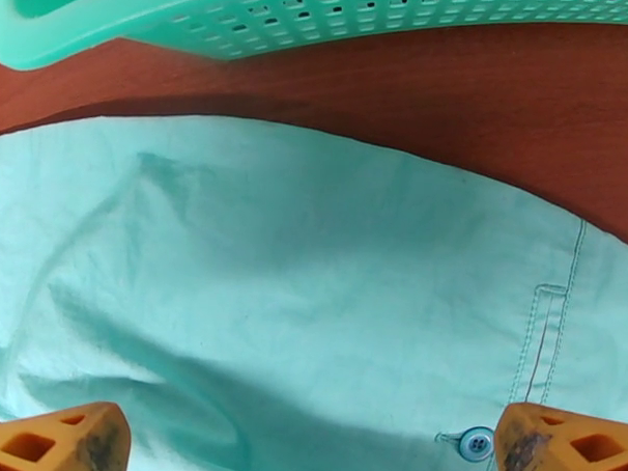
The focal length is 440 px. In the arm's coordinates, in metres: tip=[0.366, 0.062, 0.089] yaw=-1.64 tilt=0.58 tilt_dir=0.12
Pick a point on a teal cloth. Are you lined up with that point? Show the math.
Teal cloth: pixel (300, 307)
Spot straight below the gripper: (355, 353)
Gap right in the picture ≈ -0.020 m
Gap up in the picture ≈ 0.019 m
Picture right, in the arm's axes = (cos(yaw), sin(yaw)) = (cos(-1.64), sin(-1.64)) = (-0.069, -0.998)
Picture up, in the arm's axes = (-sin(yaw), cos(yaw)) = (0.998, -0.069)
Move = gap right * picture right + gap up * picture up = -0.020 * (-0.069, -0.998) + 0.019 * (0.998, -0.069) = (0.020, 0.019) m
Target = tip + move = (0.366, 0.062) + (0.020, 0.019) = (0.386, 0.081) m
Length of the move = sqrt(0.020^2 + 0.019^2) = 0.028 m
Lined up (within 0.02 m)? 0.028 >= 0.02, so no
